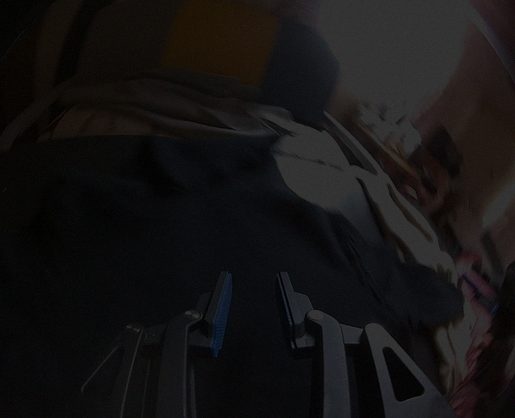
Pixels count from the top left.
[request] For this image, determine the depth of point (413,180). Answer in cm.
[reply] The depth is 103.1 centimetres.
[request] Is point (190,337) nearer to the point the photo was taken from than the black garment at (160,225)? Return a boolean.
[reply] True
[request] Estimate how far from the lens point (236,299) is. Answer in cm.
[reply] Looks like 14.0 centimetres.
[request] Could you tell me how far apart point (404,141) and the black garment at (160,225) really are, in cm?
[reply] ~153.5 centimetres
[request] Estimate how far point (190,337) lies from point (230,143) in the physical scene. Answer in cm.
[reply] Estimated: 22.2 centimetres.
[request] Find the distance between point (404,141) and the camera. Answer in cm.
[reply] It's roughly 99.9 centimetres from the lens.
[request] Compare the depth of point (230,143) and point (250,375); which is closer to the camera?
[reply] It looks like point (250,375) is nearer.
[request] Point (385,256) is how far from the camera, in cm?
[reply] That's 23.8 centimetres.
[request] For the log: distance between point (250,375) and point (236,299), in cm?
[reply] About 5.9 centimetres.
